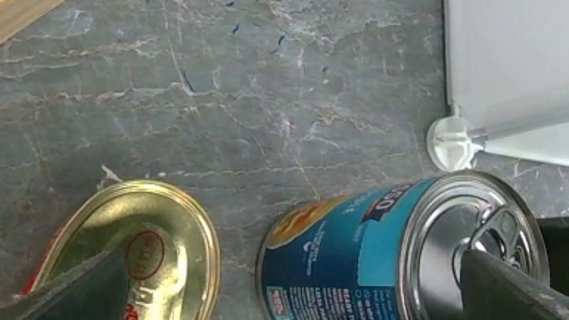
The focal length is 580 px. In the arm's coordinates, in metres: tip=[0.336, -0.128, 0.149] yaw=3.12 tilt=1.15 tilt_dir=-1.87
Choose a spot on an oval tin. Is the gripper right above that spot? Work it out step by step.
Oval tin: at (148, 220)
Spot straight below the gripper: (162, 277)
Gap right in the picture ~ -0.007 m
Gap up in the picture ~ 0.022 m
Picture right, in the arm's axes = (cos(yaw), sin(yaw)) = (cos(3.12), sin(3.12)) = (-1.000, 0.022)
Picture up, in the arm's axes = (-sin(yaw), cos(yaw)) = (-0.022, -1.000)
Move = gap right * picture right + gap up * picture up = -0.007 * (-1.000, 0.022) + 0.022 * (-0.022, -1.000) = (0.007, -0.022) m
Target = tip + move = (0.336, -0.128) + (0.007, -0.022) = (0.343, -0.150) m
Length of the move = sqrt(0.007**2 + (-0.022)**2) = 0.023 m
Lined up (within 0.02 m)? 0.023 >= 0.02, so no
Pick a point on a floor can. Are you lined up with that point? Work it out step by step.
Floor can: at (367, 260)
Spot straight below the gripper: (162, 277)
Gap right in the picture ~ 0.065 m
Gap up in the picture ~ 0.005 m
Picture right, in the arm's axes = (cos(yaw), sin(yaw)) = (cos(3.12), sin(3.12)) = (-1.000, 0.022)
Picture up, in the arm's axes = (-sin(yaw), cos(yaw)) = (-0.022, -1.000)
Move = gap right * picture right + gap up * picture up = 0.065 * (-1.000, 0.022) + 0.005 * (-0.022, -1.000) = (-0.065, -0.004) m
Target = tip + move = (0.336, -0.128) + (-0.065, -0.004) = (0.271, -0.132) m
Length of the move = sqrt((-0.065)**2 + (-0.004)**2) = 0.065 m
Lined up (within 0.02 m)? 0.065 >= 0.02, so no
